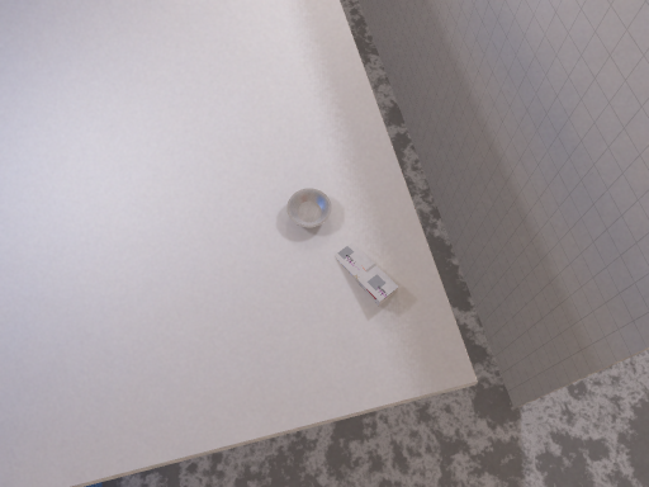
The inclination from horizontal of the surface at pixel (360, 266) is 11°.
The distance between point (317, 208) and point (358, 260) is 12.6 cm.
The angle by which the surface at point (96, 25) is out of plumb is 90°.
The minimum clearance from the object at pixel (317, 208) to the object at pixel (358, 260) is 5.8 cm.
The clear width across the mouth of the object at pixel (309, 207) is 7.1 cm.
